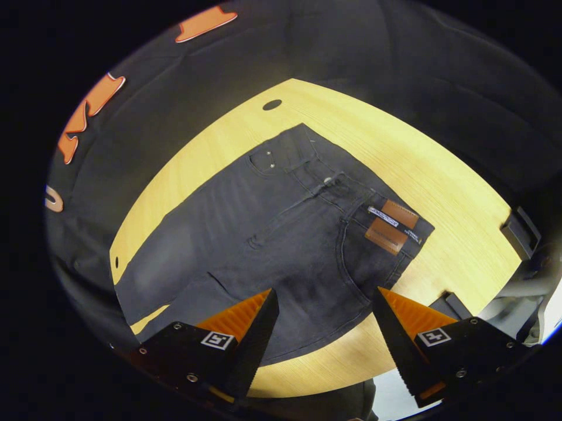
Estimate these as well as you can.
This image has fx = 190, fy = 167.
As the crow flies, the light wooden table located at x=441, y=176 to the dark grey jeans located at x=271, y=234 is 262 millimetres.
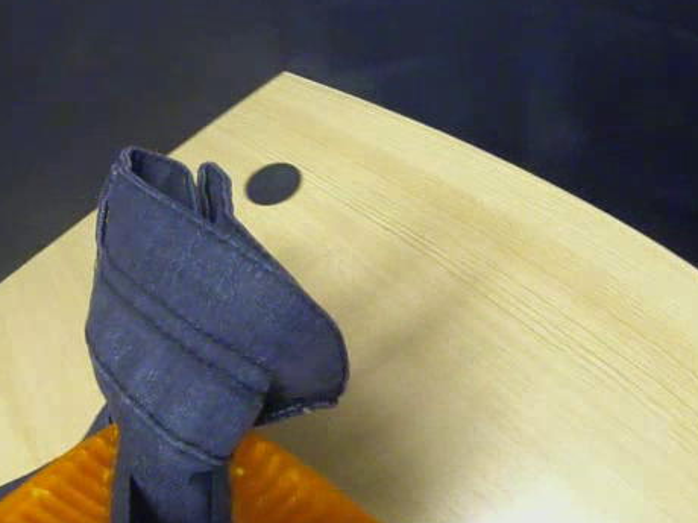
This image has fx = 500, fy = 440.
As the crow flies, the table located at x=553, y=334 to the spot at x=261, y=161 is 320 millimetres.
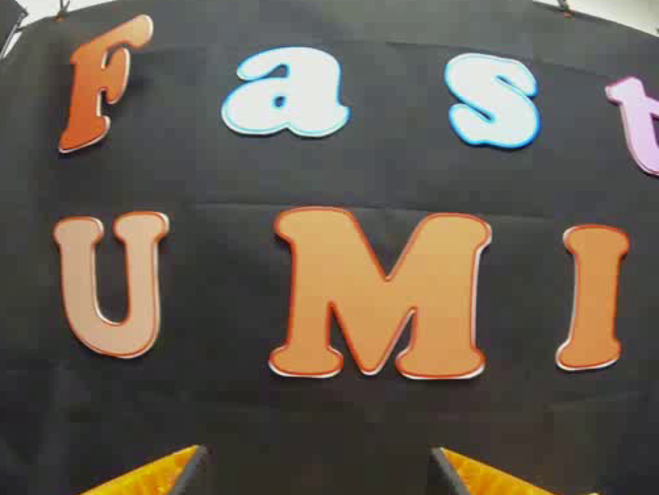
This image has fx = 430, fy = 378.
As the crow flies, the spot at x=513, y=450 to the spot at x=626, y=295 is 350 millimetres.
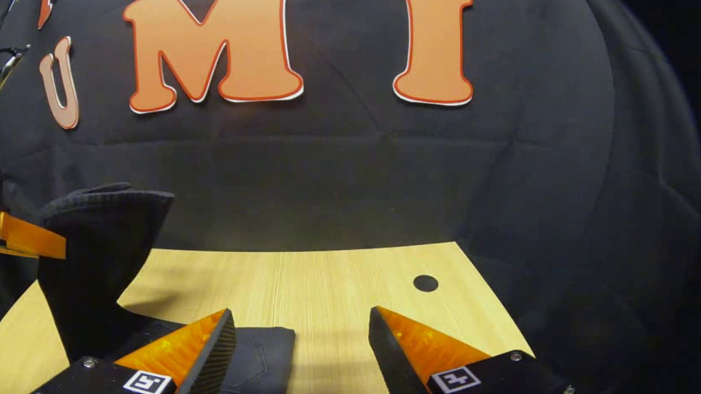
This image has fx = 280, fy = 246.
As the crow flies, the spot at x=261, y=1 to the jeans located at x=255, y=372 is 639 millimetres.
